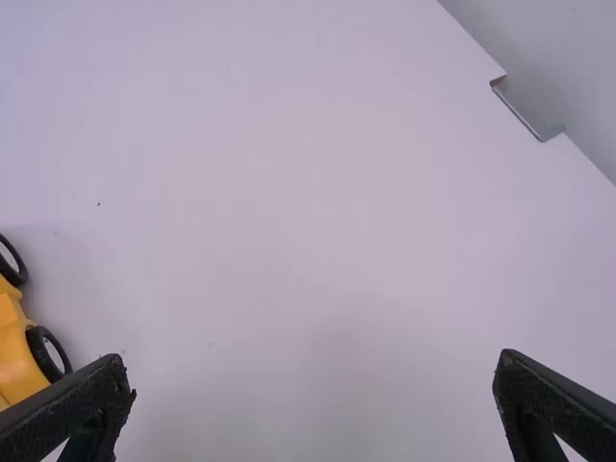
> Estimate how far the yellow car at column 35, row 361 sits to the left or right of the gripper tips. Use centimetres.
9.6 cm left
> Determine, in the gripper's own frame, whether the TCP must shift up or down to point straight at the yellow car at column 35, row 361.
down
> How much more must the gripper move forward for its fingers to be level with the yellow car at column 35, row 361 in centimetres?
2.7 cm
